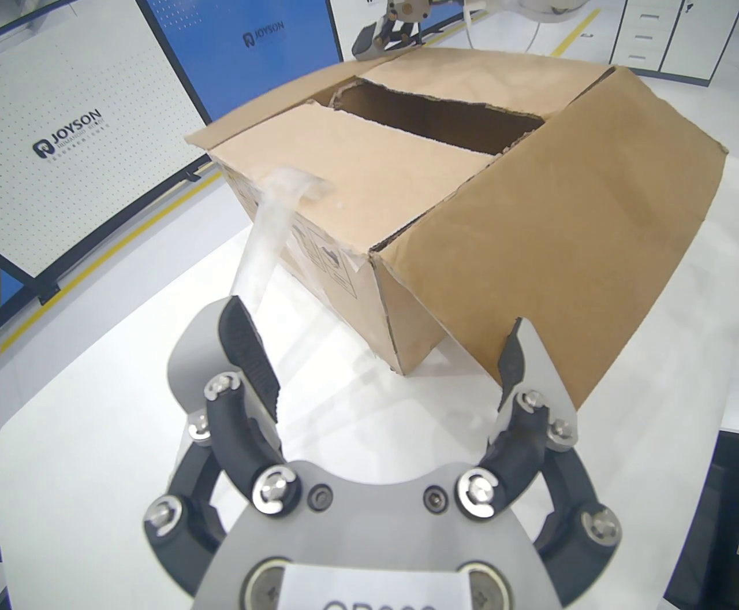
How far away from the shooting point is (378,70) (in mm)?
309

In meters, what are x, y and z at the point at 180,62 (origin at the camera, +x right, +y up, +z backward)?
(-1.264, 1.575, -1.652)

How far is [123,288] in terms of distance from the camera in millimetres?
1465

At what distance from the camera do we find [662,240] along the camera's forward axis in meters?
0.177

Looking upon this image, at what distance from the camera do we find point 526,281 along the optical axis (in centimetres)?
14.3

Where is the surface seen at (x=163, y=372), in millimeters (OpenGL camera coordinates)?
(-254, -81, -320)

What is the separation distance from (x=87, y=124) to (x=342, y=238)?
7.614 feet

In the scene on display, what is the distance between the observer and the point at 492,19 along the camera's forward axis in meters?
3.016

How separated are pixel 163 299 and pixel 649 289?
532mm

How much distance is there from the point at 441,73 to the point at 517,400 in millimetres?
330

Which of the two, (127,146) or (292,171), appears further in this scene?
(127,146)

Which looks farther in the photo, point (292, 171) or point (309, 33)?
point (309, 33)

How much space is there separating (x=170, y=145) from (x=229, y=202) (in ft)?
2.064

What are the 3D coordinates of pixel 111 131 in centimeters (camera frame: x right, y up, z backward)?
(-160.6, 105.9, -154.6)

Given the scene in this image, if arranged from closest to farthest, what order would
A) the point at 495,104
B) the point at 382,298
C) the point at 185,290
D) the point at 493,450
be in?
1. the point at 493,450
2. the point at 382,298
3. the point at 495,104
4. the point at 185,290

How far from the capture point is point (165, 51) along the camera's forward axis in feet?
5.169

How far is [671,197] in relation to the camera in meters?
0.189

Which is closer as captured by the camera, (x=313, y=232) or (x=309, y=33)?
(x=313, y=232)

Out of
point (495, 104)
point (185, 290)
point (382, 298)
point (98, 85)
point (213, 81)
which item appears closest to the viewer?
point (382, 298)

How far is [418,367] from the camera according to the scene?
268 millimetres

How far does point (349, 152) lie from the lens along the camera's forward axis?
0.209 metres

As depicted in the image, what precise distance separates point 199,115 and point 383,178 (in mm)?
2473

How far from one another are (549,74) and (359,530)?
0.343 meters
